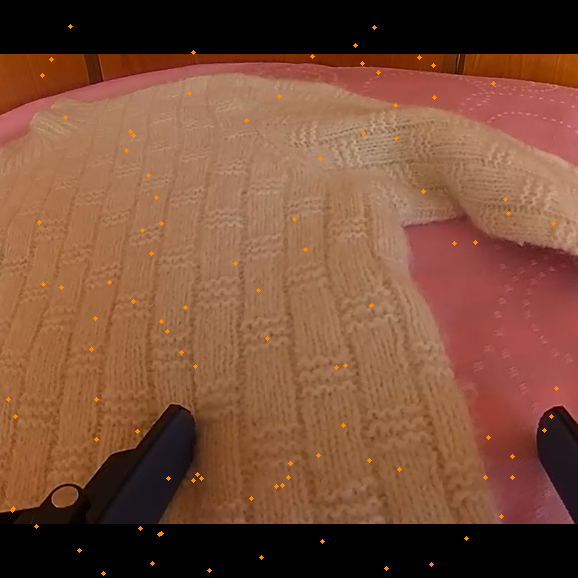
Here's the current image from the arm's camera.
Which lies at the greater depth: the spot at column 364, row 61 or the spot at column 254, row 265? the spot at column 364, row 61
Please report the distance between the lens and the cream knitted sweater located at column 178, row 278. 143 mm
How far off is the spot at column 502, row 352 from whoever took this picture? 119 mm
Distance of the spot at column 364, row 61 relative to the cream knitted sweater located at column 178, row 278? 336 mm
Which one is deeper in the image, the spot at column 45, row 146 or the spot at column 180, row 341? the spot at column 45, row 146
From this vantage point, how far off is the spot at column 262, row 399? 109 mm
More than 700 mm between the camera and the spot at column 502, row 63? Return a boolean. false
